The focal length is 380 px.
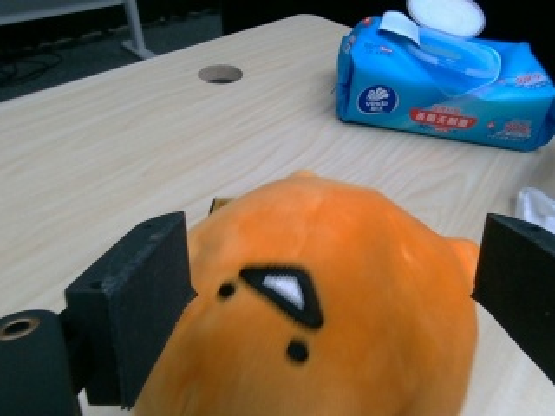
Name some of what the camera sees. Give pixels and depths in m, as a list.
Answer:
- plush (314, 304): 0.101 m

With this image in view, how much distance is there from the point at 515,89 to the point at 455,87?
54 millimetres

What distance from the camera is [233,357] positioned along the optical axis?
10.2cm

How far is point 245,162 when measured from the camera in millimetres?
315

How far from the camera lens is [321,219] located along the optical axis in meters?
0.121

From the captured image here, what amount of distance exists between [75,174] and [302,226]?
24.3 centimetres

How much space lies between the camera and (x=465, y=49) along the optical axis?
0.355 metres

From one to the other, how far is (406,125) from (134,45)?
187.5cm

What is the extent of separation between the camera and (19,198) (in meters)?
0.275

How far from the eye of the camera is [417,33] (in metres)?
0.350

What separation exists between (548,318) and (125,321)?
0.267ft

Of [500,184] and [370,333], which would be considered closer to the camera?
[370,333]

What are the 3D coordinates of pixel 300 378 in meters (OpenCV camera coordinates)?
(0.006, 0.044, 0.097)

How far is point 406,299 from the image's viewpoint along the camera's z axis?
118mm

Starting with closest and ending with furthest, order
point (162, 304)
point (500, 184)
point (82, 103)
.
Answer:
point (162, 304)
point (500, 184)
point (82, 103)

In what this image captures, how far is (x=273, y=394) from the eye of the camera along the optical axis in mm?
97

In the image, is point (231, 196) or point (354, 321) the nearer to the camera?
point (354, 321)

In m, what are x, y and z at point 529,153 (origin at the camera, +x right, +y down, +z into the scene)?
(0.240, -0.052, 0.341)
